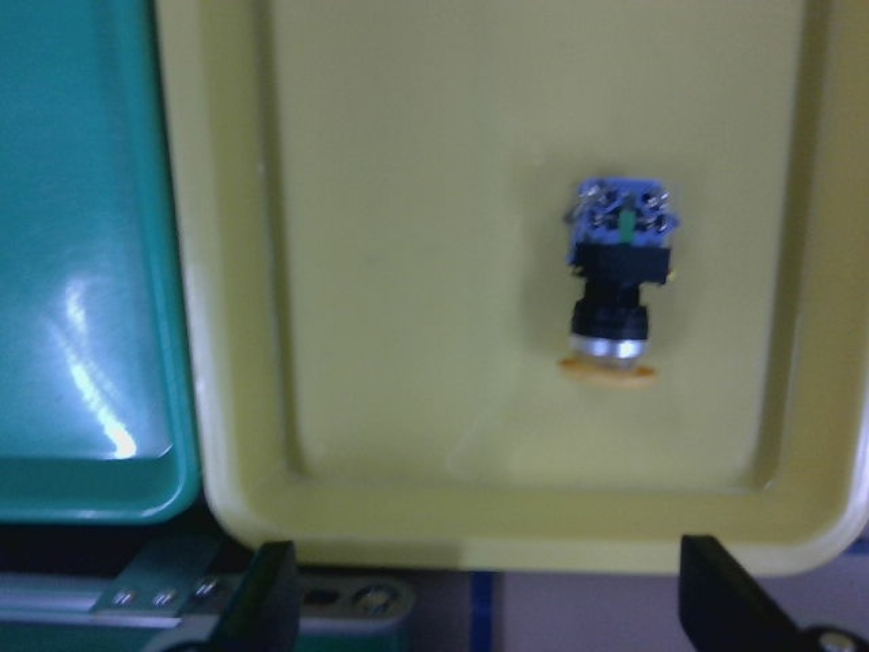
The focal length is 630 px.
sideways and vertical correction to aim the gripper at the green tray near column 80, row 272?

161 millimetres left, then 68 millimetres up.

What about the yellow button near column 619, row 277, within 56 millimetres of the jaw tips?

No.

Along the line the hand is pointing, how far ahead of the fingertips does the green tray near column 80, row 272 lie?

111 millimetres.

